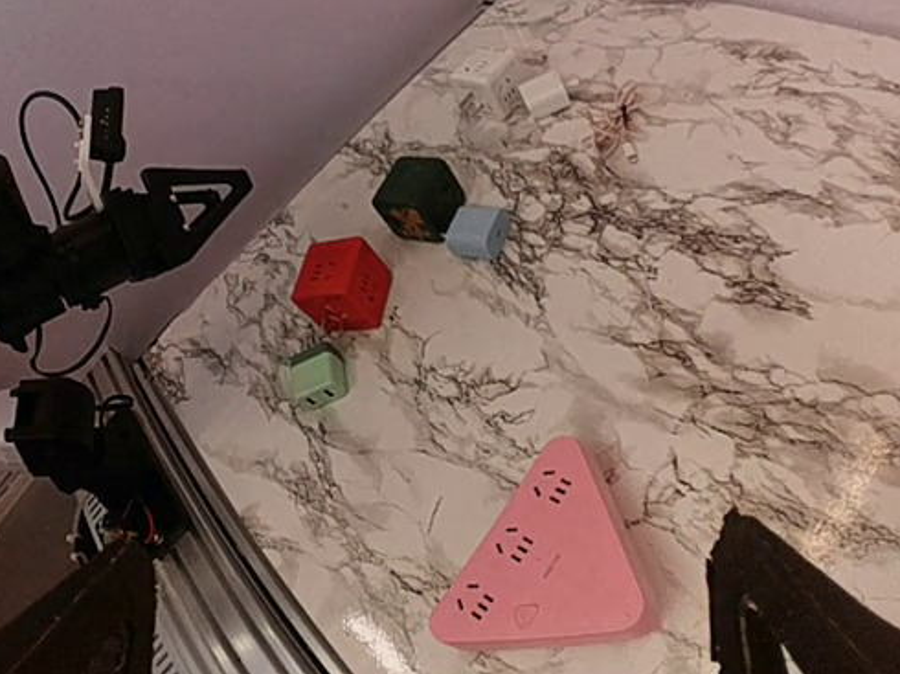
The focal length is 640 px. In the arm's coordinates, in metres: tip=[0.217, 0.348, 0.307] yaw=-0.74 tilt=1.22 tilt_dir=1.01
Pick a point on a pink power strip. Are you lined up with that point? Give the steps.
Pink power strip: pixel (551, 581)
Spot straight below the gripper: (648, 664)
Gap right in the picture ≈ -0.043 m
Gap up in the picture ≈ 0.054 m
Picture right, in the arm's axes = (cos(yaw), sin(yaw)) = (cos(-0.74), sin(-0.74)) = (0.738, -0.674)
Picture up, in the arm's axes = (-sin(yaw), cos(yaw)) = (0.674, 0.738)
Move = gap right × picture right + gap up × picture up = -0.043 × (0.738, -0.674) + 0.054 × (0.674, 0.738) = (0.005, 0.069) m
Goal = tip + move = (0.217, 0.348) + (0.005, 0.069) = (0.222, 0.417) m
Distance to move = √(0.005² + 0.069²) = 0.069 m
Lined up (within 0.02 m)? 0.069 ≥ 0.02, so no
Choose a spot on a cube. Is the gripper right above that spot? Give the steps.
Cube: pixel (478, 232)
Spot straight below the gripper: (648, 664)
Gap right in the picture ≈ -0.072 m
Gap up in the picture ≈ 0.343 m
Picture right, in the arm's axes = (cos(yaw), sin(yaw)) = (cos(-0.74), sin(-0.74)) = (0.738, -0.674)
Picture up, in the arm's axes = (-sin(yaw), cos(yaw)) = (0.674, 0.738)
Move = gap right × picture right + gap up × picture up = -0.072 × (0.738, -0.674) + 0.343 × (0.674, 0.738) = (0.178, 0.302) m
Goal = tip + move = (0.217, 0.348) + (0.178, 0.302) = (0.395, 0.650) m
Distance to move = √(0.178² + 0.302²) = 0.351 m
Lined up (within 0.02 m)? 0.351 ≥ 0.02, so no
